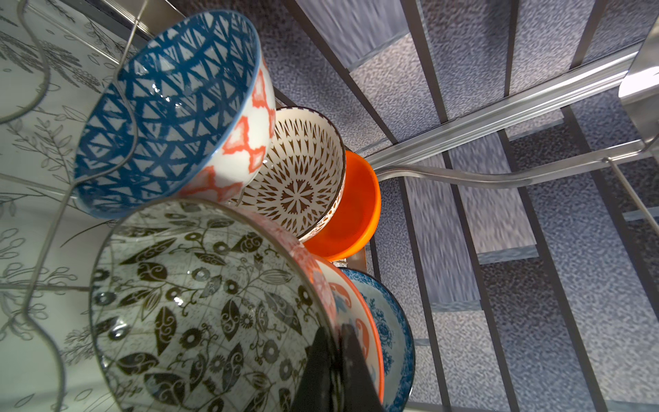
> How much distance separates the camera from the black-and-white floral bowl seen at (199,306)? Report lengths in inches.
5 in
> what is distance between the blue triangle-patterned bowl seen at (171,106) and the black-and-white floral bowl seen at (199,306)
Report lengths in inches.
5 in
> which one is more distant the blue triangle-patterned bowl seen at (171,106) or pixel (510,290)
Pixel (510,290)
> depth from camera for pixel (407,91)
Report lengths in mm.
347 mm
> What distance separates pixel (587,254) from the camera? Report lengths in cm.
32 cm
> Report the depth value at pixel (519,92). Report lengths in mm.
375 mm
